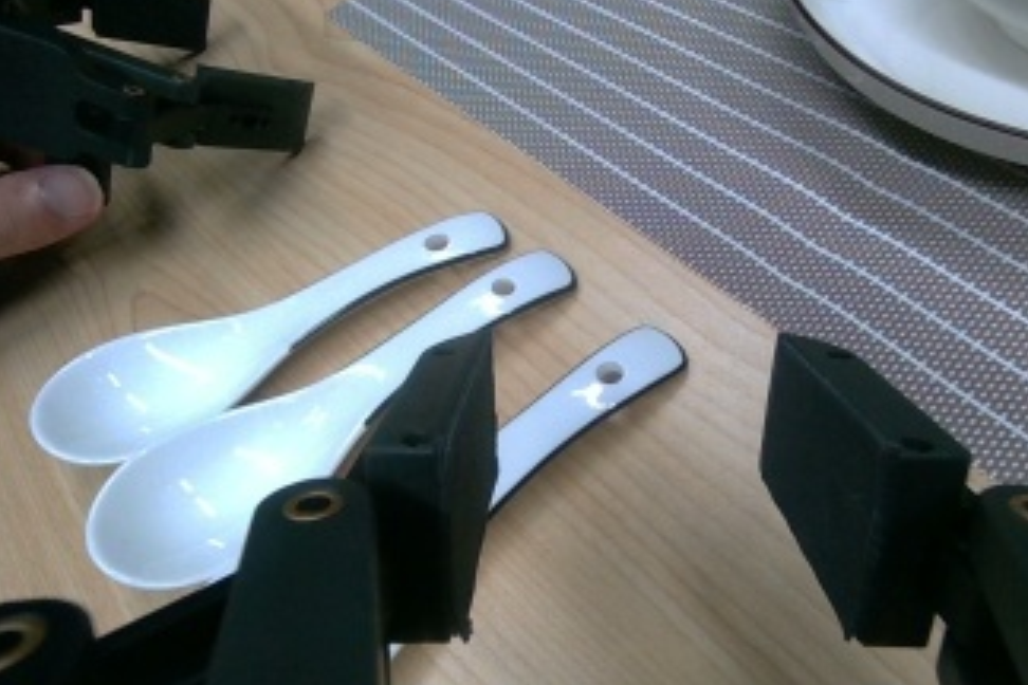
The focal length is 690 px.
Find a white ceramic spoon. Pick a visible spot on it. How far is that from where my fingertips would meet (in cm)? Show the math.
Where the fingertips would meet: at (618, 397), depth ~ 11.2 cm
White ceramic spoon: at (160, 378), depth ~ 19.4 cm
Forward = object depth - fingertip depth = 19.4 - 11.2 = 8.2 cm
Right of the fingertips ~ -12.3 cm
Down from the fingertips ~ 0.0 cm
Straight-line distance = sqrt(forward**2 + right**2 + down**2) = sqrt(8.2**2 + (-12.3)**2 + 0.0**2) = 14.8 cm
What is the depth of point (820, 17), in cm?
19.5
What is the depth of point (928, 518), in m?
0.073
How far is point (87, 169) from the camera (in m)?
0.211
